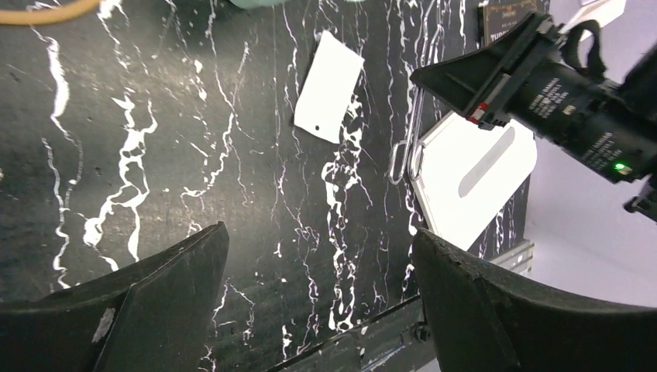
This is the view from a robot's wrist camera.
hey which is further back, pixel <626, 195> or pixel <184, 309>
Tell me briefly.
The more distant is pixel <626, 195>.
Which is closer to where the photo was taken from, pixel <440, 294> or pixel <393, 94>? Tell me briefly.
Pixel <440, 294> is nearer.
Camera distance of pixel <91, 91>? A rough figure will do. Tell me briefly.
Close to 226 millimeters.
